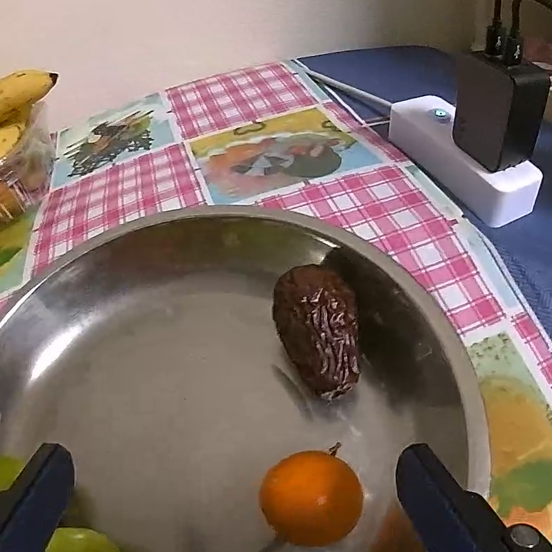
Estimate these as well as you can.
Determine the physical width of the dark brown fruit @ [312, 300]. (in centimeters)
About 3.3 cm.
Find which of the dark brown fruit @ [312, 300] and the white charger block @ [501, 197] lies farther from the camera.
That's the white charger block.
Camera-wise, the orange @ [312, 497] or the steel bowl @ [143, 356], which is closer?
The orange is in front.
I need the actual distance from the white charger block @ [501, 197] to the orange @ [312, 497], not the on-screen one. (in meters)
roughly 0.200 m
